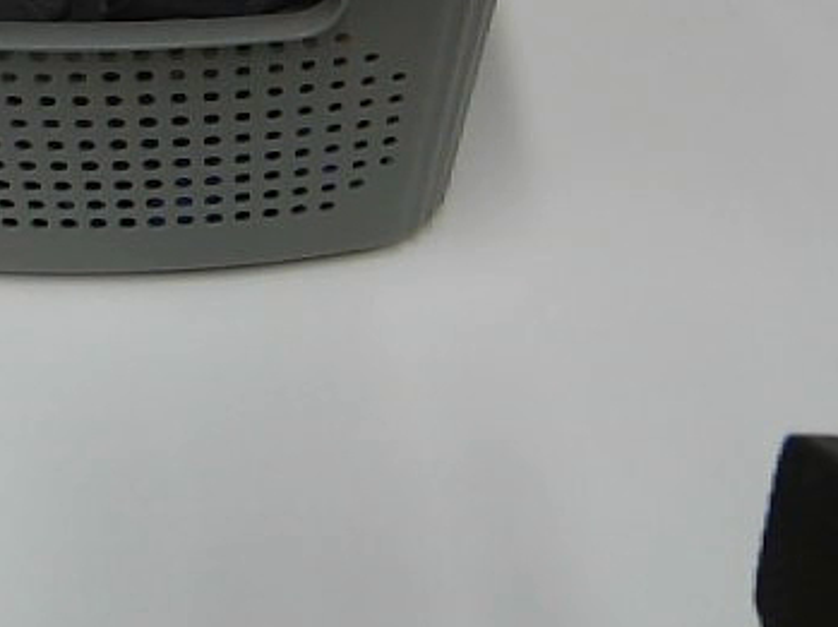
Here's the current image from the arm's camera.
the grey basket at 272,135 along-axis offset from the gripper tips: 10.7 inches
